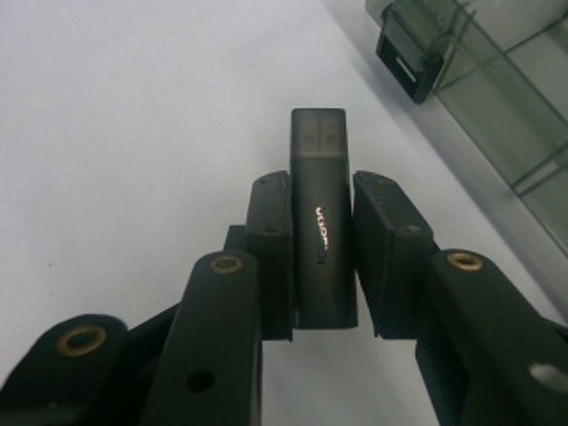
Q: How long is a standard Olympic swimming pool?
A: An Olympic swimming pool is 50 metres long.
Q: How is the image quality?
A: Dim, soft and slightly grainy.
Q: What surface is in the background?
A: It is a plain white surface.
Q: Depth reading at the point at column 373, row 409? I need it in cm.
A: 12.0 centimeters
Q: Can you tell how far the small black stick at column 323, row 213 is from the camera? I need it in cm.
A: 10.2 centimeters
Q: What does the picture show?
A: A black robotic gripper holds a small dark stick-shaped device with a translucent cap over a white surface, with part of a clear container at the upper right.
Q: please estimate depth for the point at column 75, row 306
I need it in cm.
A: 13.9 centimeters
